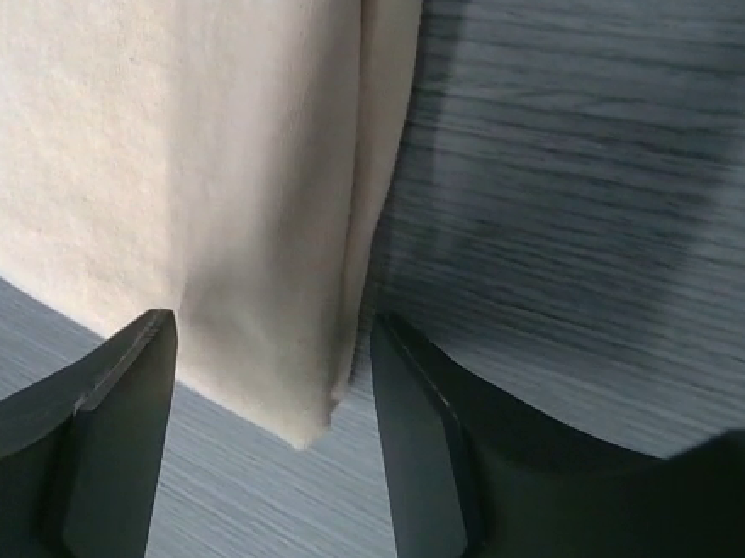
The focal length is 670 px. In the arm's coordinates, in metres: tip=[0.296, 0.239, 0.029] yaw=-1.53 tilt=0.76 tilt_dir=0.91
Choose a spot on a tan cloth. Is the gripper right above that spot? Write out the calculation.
Tan cloth: pixel (119, 61)
Going straight down, the gripper lands at: (270, 326)
Offset right in the picture: about -0.043 m
Offset up in the picture: about 0.054 m
Picture right, in the arm's axes = (cos(yaw), sin(yaw)) = (cos(-1.53), sin(-1.53)) = (0.041, -0.999)
Picture up, in the arm's axes = (-sin(yaw), cos(yaw)) = (0.999, 0.041)
Move = offset right * picture right + offset up * picture up = -0.043 * (0.041, -0.999) + 0.054 * (0.999, 0.041) = (0.052, 0.045) m
Goal = tip + move = (0.296, 0.239) + (0.052, 0.045) = (0.348, 0.284) m
Length of the move = sqrt(0.052^2 + 0.045^2) = 0.069 m
Lined up (within 0.02 m)? 0.069 >= 0.02, so no
